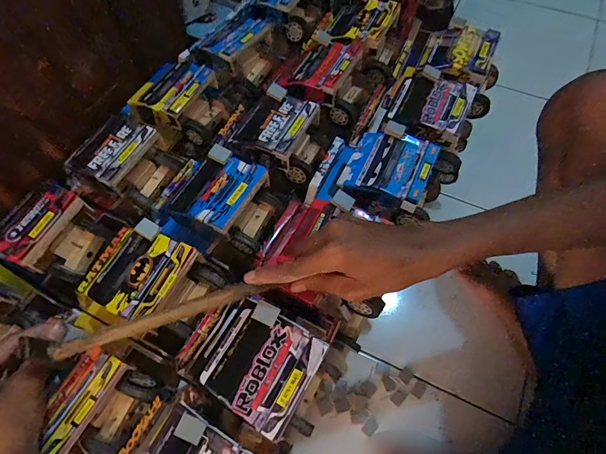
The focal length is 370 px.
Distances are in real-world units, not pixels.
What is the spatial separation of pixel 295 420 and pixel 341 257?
7.55 inches

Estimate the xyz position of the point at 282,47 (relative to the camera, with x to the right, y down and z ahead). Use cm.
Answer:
(-3.6, -32.4, 66.1)

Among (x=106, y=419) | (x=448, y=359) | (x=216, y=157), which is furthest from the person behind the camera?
(x=448, y=359)

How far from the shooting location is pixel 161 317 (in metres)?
0.344

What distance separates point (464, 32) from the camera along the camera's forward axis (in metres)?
0.574

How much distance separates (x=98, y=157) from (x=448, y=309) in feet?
2.097

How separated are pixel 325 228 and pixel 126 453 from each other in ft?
1.005

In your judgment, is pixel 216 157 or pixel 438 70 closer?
pixel 216 157

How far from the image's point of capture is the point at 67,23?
53.1 centimetres

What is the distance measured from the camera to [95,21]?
1.836 feet

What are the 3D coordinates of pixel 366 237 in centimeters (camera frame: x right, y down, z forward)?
(5.9, 1.0, 34.2)

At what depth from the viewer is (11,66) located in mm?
481

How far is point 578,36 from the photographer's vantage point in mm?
1153

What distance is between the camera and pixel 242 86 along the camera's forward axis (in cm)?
60.7

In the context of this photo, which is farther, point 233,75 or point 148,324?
point 233,75

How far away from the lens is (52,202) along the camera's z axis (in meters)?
0.452

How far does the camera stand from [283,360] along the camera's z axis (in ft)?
1.197

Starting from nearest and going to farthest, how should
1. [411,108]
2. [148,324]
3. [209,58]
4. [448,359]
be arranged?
[148,324], [411,108], [209,58], [448,359]

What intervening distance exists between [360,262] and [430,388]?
436 mm

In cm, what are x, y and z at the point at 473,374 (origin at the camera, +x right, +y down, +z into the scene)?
(30.4, 26.2, 65.3)

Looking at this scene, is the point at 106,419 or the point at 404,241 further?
the point at 106,419

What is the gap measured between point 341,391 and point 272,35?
0.636m

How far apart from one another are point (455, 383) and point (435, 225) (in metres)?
0.421
